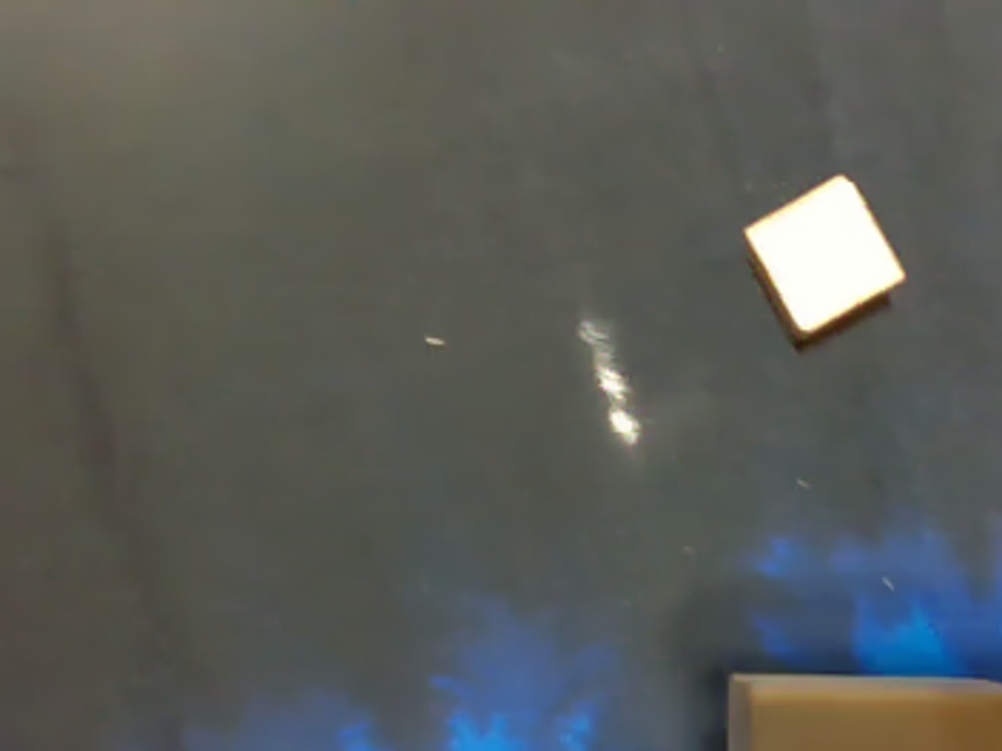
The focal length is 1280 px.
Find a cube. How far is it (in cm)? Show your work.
Pixel: (821, 251)
Opposite edges: (793, 203), (853, 310)
Apparent size = sqrt((853 - 793)**2 + (310 - 203)**2) = 123 px
Actual size ~ 3.2 cm
Depth = focal length * actual size / apparent size = 1280 * 3.2 / 123 = 33.3 cm
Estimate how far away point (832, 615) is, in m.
0.371
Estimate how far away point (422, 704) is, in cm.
37.4
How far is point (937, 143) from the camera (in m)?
0.368
